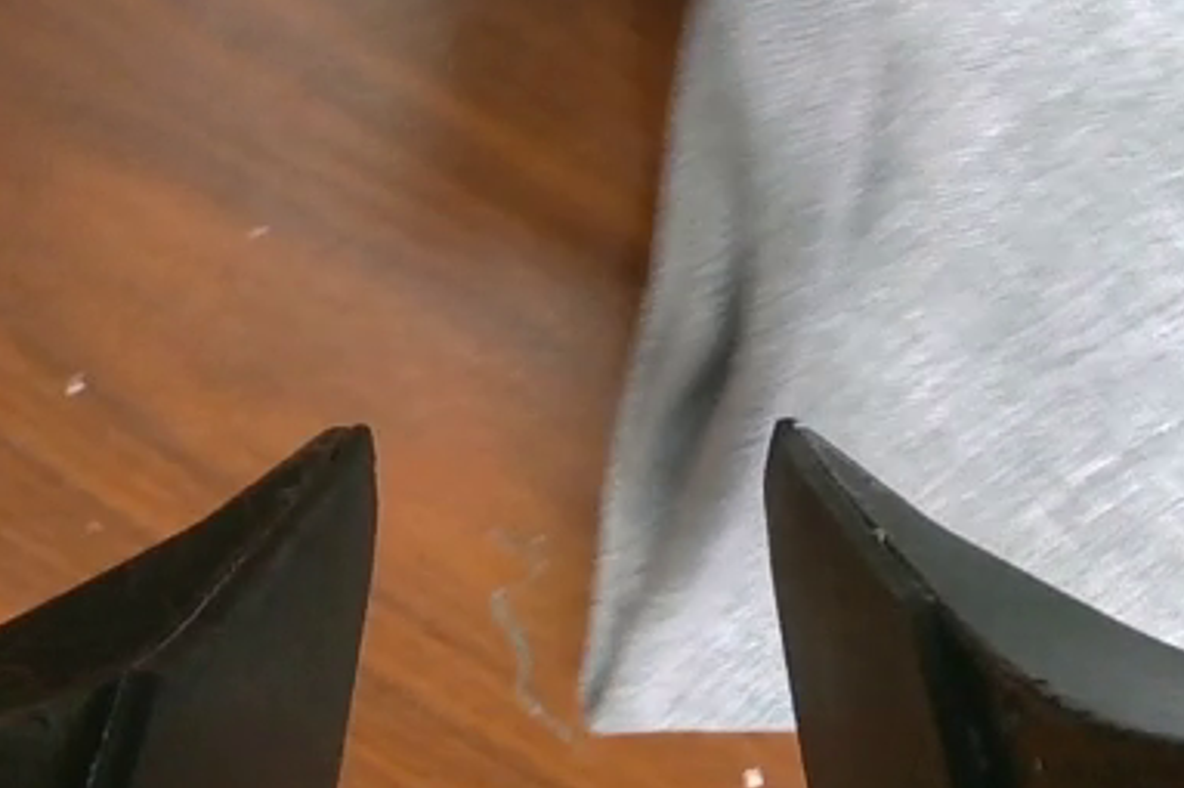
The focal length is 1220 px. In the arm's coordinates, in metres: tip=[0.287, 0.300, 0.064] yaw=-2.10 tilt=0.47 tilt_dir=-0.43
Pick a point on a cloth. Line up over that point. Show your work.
Cloth: at (1105, 196)
Where the gripper would land: (585, 288)
Gap right in the picture: about 0.080 m
Gap up in the picture: about 0.018 m
Picture right, in the arm's axes = (cos(yaw), sin(yaw)) = (cos(-2.10), sin(-2.10)) = (-0.505, -0.863)
Picture up, in the arm's axes = (-sin(yaw), cos(yaw)) = (0.863, -0.505)
Move = gap right * picture right + gap up * picture up = 0.080 * (-0.505, -0.863) + 0.018 * (0.863, -0.505) = (-0.025, -0.078) m
Goal = tip + move = (0.287, 0.300) + (-0.025, -0.078) = (0.262, 0.222) m
Length of the move = sqrt((-0.025)^2 + (-0.078)^2) = 0.082 m
Lined up already (within 0.02 m)? 0.082 >= 0.02, so no
